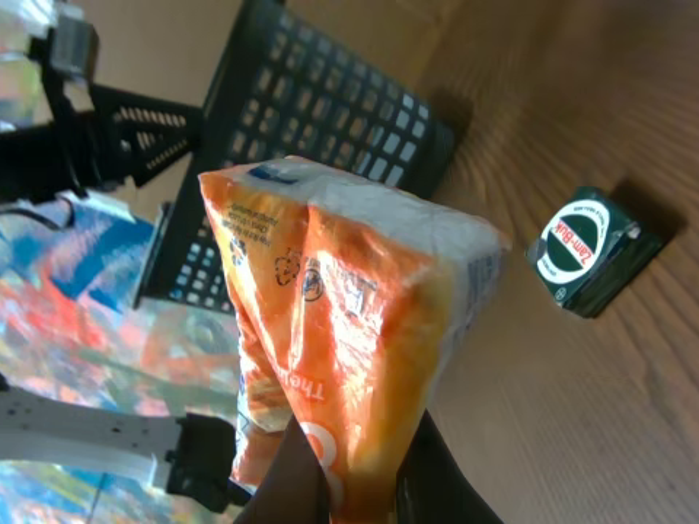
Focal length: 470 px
**Quick check: how far is pixel column 363, row 489 from pixel column 328, row 302?
[1] 29 mm
[2] 62 mm
[3] 285 mm
[4] 133 mm**
1

**Looking at this photo, what's the depth of pixel column 347, row 502?
[1] 128 mm
[2] 72 mm
[3] 227 mm**
2

**Please report the distance between the lens and pixel column 434, row 34.
[1] 843 mm
[2] 1579 mm**
1

**Please give distance of pixel column 434, row 34 from pixel column 198, row 194.
[1] 1604 mm
[2] 560 mm
[3] 1130 mm
[4] 796 mm**
2

**If I drew a straight line from pixel column 130, row 463 to pixel column 347, row 502, how long would it be?
[1] 533 mm
[2] 260 mm**
1

**Is pixel column 198, row 194 at less than 320 mm from the camera?
[1] No
[2] Yes**
1

**How far is pixel column 130, row 463 from me, looking through this camera?
[1] 511 mm
[2] 1908 mm
[3] 3686 mm
[4] 988 mm**
1

